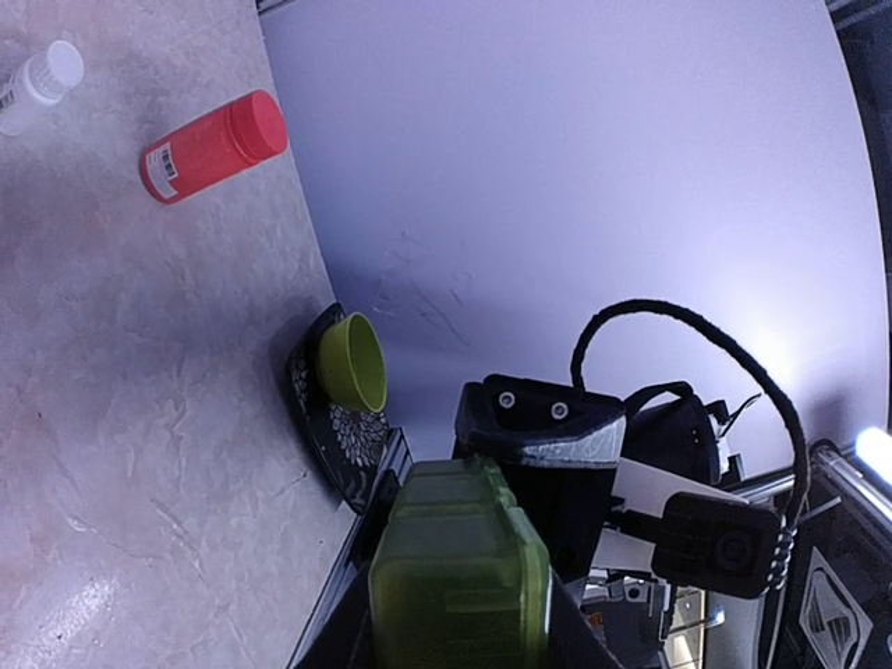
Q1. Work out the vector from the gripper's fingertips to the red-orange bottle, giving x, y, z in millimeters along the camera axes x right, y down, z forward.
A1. (-139, -187, 198)

